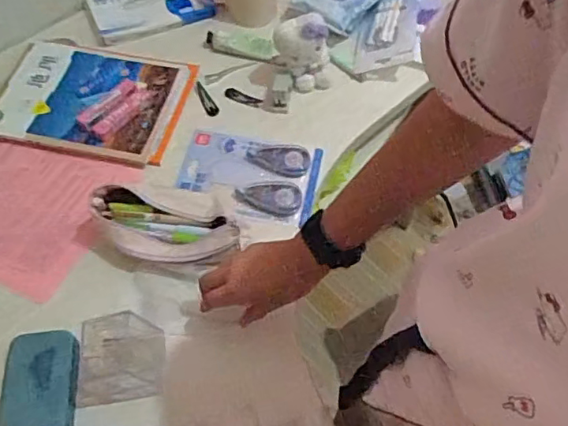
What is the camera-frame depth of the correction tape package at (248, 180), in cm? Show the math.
Edges: (182, 162), (316, 187)
Actual size parallel to the image plane ≈ 18.8 cm
Size in pixels = √((316 − 182)² + (187 − 162)²) = 136 px
Focal length ≈ 570 px
Distance = focal length × actual size ÷ size in pixels = 570 × 18.8 ÷ 136 = 78.8 cm
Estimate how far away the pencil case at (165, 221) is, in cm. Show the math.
Edges: (96, 225), (238, 225)
Actual size parallel to the image plane ≈ 17.6 cm
Size in pixels = 238 − 96 = 142 px
Distance = focal length × actual size ÷ size in pixels = 570 × 17.6 ÷ 142 = 70.6 cm
